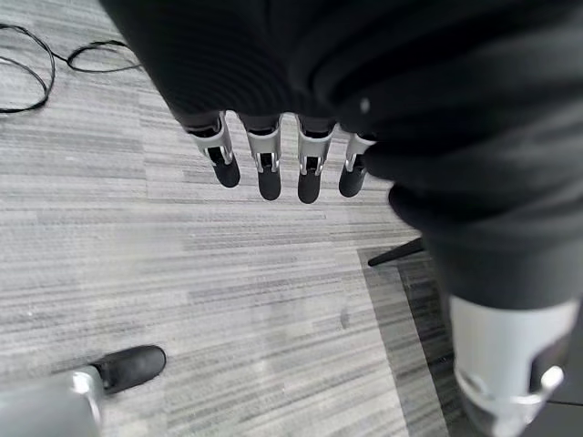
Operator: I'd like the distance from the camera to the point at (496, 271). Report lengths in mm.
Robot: 56 millimeters
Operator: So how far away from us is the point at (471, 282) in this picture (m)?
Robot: 0.060 meters
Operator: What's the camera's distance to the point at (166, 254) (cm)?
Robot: 57.3 centimeters
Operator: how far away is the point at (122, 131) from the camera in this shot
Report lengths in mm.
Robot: 594 millimeters
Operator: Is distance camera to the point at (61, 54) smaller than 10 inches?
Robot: no
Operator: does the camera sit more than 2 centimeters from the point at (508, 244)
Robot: yes
